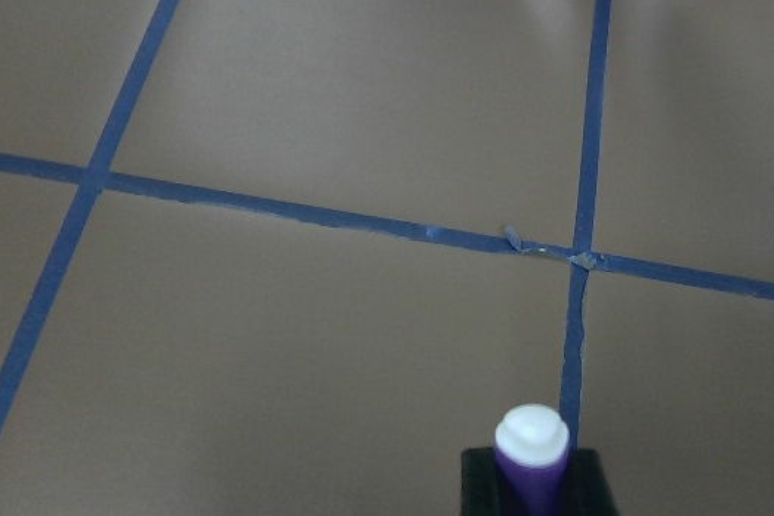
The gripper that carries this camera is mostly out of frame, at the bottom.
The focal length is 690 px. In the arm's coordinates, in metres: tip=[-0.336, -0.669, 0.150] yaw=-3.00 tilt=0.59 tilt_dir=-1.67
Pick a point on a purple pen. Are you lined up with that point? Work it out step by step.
Purple pen: at (533, 432)
Going straight down, the gripper lands at: (529, 492)
Offset right in the picture ≈ -0.005 m
Offset up in the picture ≈ 0.009 m
Picture right, in the arm's axes = (cos(yaw), sin(yaw)) = (cos(-3.00), sin(-3.00)) = (-0.990, -0.141)
Picture up, in the arm's axes = (-sin(yaw), cos(yaw)) = (0.141, -0.990)
Move = offset right * picture right + offset up * picture up = -0.005 * (-0.990, -0.141) + 0.009 * (0.141, -0.990) = (0.006, -0.008) m
Goal = tip + move = (-0.336, -0.669) + (0.006, -0.008) = (-0.330, -0.677) m
Distance to move = sqrt(0.006^2 + (-0.008)^2) = 0.010 m
Lined up (within 0.02 m)? 0.010 < 0.02, so yes
